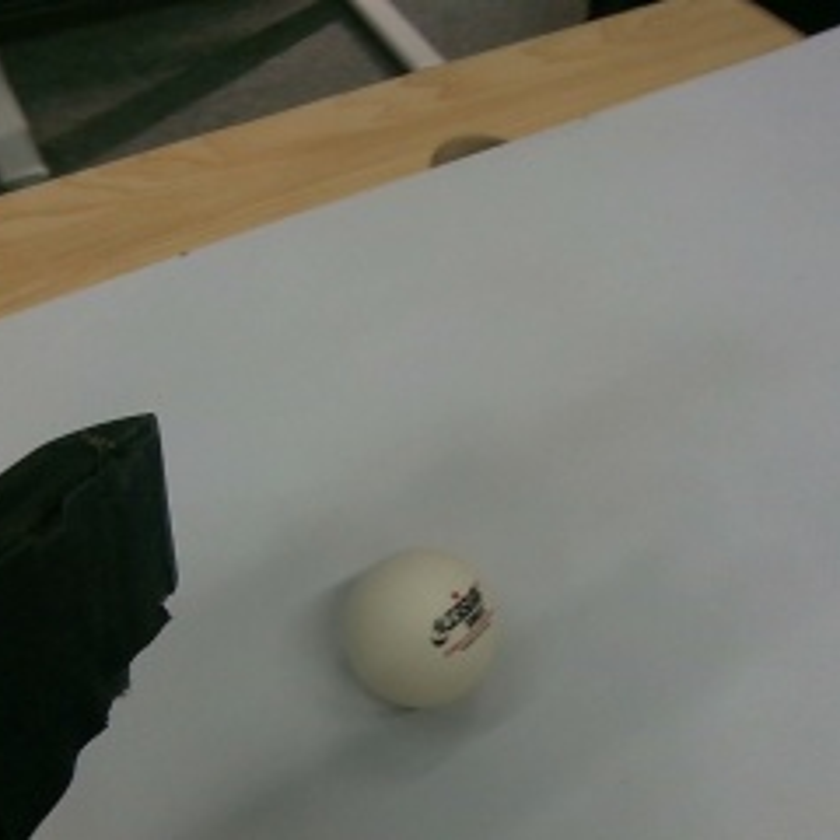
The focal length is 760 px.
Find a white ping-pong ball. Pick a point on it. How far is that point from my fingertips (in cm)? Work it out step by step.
Where the fingertips would meet: pixel (534, 464), depth ≈ 11.2 cm
White ping-pong ball: pixel (421, 631), depth ≈ 17.9 cm
Forward = object depth - fingertip depth = 17.9 - 11.2 = 6.7 cm
Right of the fingertips ≈ -2.0 cm
Down from the fingertips ≈ 4.3 cm
Distance = sqrt(forward^2 + right^2 + down^2) = sqrt(6.7^2 + (-2.0)^2 + 4.3^2) = 8.2 cm
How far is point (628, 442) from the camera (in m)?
0.259
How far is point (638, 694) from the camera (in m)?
0.210
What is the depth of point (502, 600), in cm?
22.3
